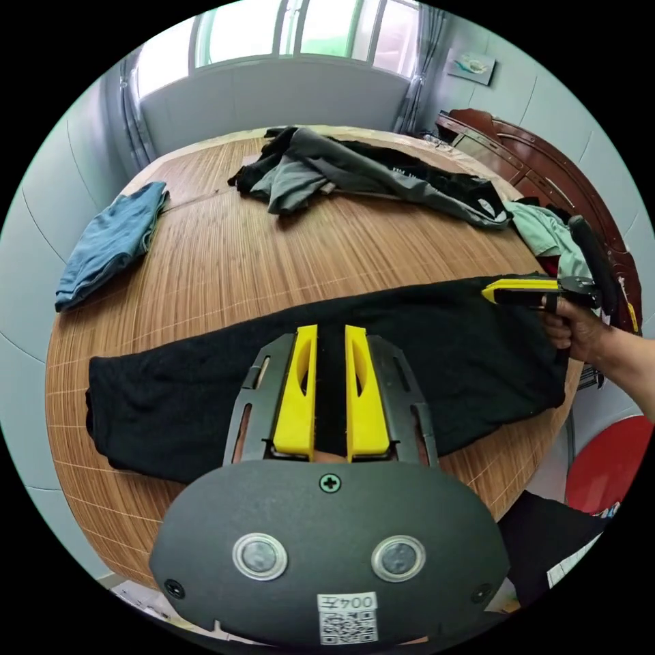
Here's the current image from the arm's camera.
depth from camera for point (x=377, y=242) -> ~13.2 in
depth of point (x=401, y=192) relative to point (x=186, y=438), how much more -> ~9.2 in
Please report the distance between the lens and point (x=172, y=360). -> ~7.3 in
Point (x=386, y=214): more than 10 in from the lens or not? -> yes
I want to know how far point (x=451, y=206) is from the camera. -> ~16.2 in
